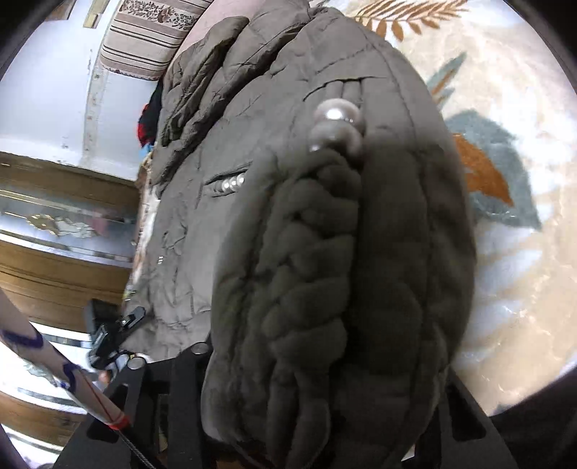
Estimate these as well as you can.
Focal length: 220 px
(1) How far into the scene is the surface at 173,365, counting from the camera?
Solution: 7.0 cm
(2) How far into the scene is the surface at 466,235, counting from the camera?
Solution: 5.3 cm
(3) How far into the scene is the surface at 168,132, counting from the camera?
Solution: 30.8 cm
